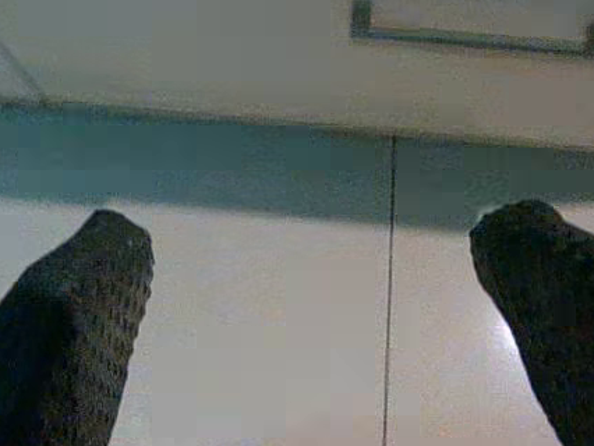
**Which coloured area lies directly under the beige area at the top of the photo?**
A teal band lies directly under the beige area.

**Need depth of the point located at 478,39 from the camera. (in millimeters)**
438

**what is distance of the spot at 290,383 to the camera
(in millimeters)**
648

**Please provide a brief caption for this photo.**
Dark gripper fingers before a pale, banded surface

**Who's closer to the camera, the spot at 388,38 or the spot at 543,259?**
spot at 543,259

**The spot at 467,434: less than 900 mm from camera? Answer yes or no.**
yes

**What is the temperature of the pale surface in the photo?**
The temperature of the surface cannot be determined from the photo.

